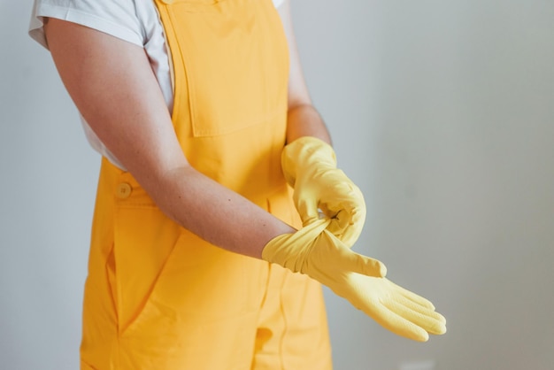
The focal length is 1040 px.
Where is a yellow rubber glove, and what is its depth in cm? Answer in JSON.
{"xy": [356, 280], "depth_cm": 130.3}
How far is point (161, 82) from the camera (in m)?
1.406
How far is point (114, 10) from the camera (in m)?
1.350
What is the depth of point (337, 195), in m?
1.406
